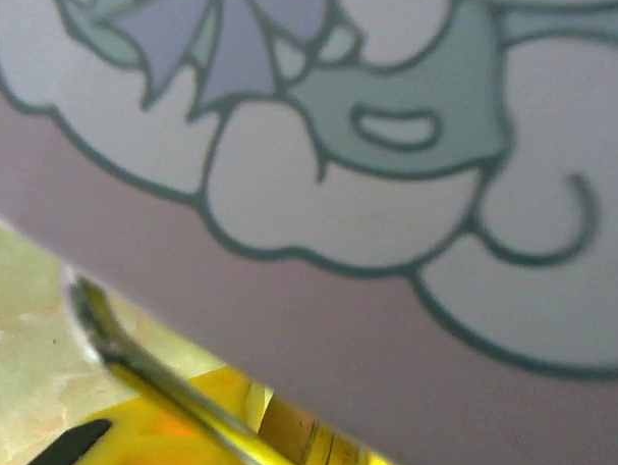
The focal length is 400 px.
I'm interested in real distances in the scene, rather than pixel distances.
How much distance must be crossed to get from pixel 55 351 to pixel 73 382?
1.2 centimetres

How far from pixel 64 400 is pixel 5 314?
0.113 ft

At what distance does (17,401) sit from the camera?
128 mm

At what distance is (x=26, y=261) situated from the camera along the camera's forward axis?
0.416ft

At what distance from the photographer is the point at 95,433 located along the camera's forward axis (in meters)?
0.061

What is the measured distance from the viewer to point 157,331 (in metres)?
0.117

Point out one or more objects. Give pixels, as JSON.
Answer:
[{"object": "padlock", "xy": [168, 388]}]

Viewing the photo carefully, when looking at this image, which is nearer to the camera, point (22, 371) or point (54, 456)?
point (54, 456)

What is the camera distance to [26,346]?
0.417 ft

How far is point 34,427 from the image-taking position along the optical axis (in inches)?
5.00

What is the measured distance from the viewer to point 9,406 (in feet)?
0.423

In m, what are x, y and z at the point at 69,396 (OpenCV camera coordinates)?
(-0.075, 0.051, 0.124)

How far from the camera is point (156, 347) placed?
0.384 ft

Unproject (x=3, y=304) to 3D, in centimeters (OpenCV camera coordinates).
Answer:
(-10.0, 2.4, 12.9)

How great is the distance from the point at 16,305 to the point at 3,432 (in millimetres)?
43

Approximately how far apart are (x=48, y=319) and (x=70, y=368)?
1.7 centimetres
